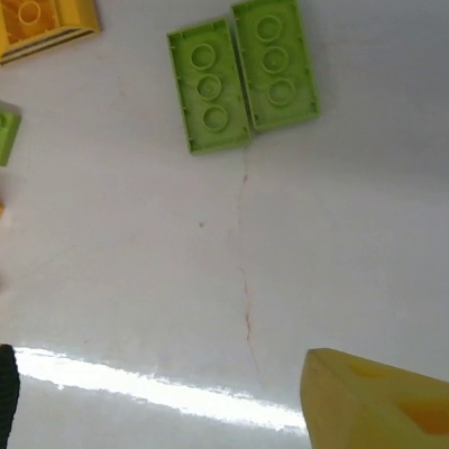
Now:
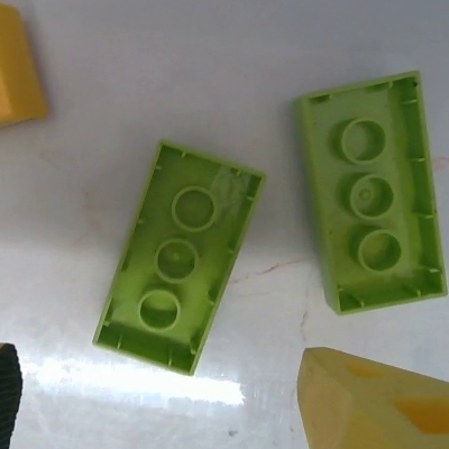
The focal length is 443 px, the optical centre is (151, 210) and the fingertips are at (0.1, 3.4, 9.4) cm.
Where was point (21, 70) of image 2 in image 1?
[86, 4]
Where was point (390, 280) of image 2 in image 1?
[289, 110]
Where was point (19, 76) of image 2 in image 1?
[85, 7]
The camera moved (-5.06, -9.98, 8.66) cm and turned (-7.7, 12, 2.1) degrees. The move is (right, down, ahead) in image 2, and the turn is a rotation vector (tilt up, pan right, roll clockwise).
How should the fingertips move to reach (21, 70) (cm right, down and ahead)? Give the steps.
In image 1: (86, 4)
Lens distortion: small
With the camera's turn undone = (86, 4) rotated by (7.7, -12, -2.1) degrees = (-33, -85)
Shift in y = -85 - 70 = -155 px
Pixels from centre = -85 - 210 = -295 px
Depth = (focal length * move down - pixels from centre * move ahead) / shift = (443 * (-9.98) - (-295) * 8.66) / (-155) = (-4421.14 - (-2554.7)) / (-155) = -1866.44 / (-155) = 12.0 cm
Right of the camera = (x - centre x) * depth / focal length = (21 - 151) * 12.0 / 443 = -3.5 cm
Down from the camera = (y - centre y) * depth / focal length = (70 - 210) * 12.0 / 443 = -3.8 cm
From the fingertips = (right, down, depth) - fingertips = (-3.5, -3.8, 12.0) - (0.1, 3.4, 9.4) = (-3.6, -7.2, 2.6) cm
Between the fingers? no
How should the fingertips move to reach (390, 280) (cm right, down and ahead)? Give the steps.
In image 1: (289, 110)
Lens distortion: small
With the camera's turn undone = (289, 110) rotated by (7.7, -12, -2.1) degrees = (191, 47)
Shift in y = 47 - 280 = -233 px
Pixels from centre = 47 - 210 = -163 px
Depth = (focal length * move down - pixels from centre * move ahead) / shift = (443 * (-9.98) - (-163) * 8.66) / (-233) = (-4421.14 - (-1411.58)) / (-233) = -3009.56 / (-233) = 12.9 cm
Right of the camera = (x - centre x) * depth / focal length = (390 - 151) * 12.9 / 443 = 7.0 cm
Down from the camera = (y - centre y) * depth / focal length = (280 - 210) * 12.9 / 443 = 2.0 cm
From the fingertips = (right, down, depth) - fingertips = (7.0, 2.0, 12.9) - (0.1, 3.4, 9.4) = (6.9, -1.4, 3.5) cm
Between the fingers? no
